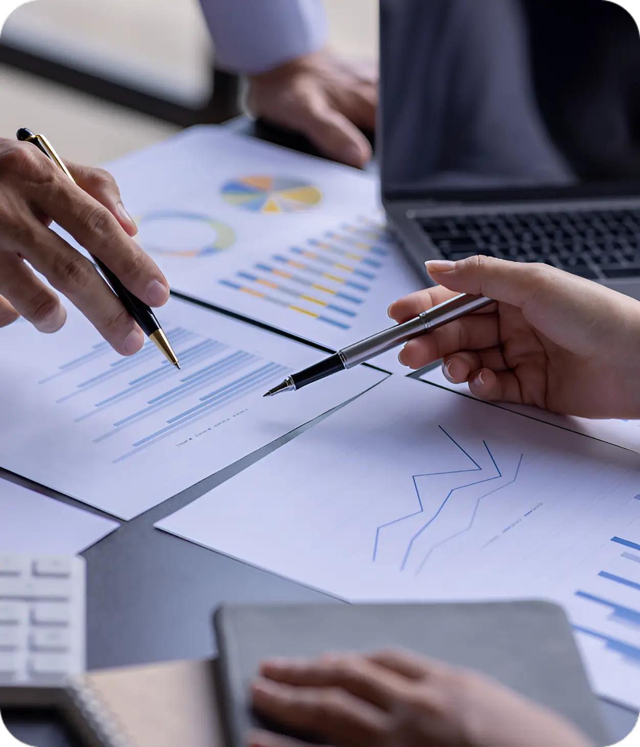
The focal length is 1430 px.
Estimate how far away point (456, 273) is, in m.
0.654
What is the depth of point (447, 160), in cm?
81.0
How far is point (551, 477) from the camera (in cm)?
60.5
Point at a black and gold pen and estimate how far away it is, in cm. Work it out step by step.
Position in the image: (110, 277)
Edges: (23, 127), (178, 367)
Size in the image = √((178 - 23)² + (367 - 127)²) = 286 px
Actual size ≈ 12.7 cm
Depth = focal length · actual size / size in the image = 1430 · 12.7 / 286 = 63.5 cm
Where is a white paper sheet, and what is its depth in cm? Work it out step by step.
Position in the image: (268, 235)
Edges: (107, 165), (397, 297)
Size in the image = √((397 - 107)² + (297 - 165)²) = 319 px
Actual size ≈ 17.9 cm
Depth = focal length · actual size / size in the image = 1430 · 17.9 / 319 = 80.2 cm
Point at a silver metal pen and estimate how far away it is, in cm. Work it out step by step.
Position in the image: (384, 341)
Edges: (266, 394), (489, 298)
Size in the image = √((489 - 266)² + (394 - 298)²) = 243 px
Actual size ≈ 11.2 cm
Depth = focal length · actual size / size in the image = 1430 · 11.2 / 243 = 65.9 cm
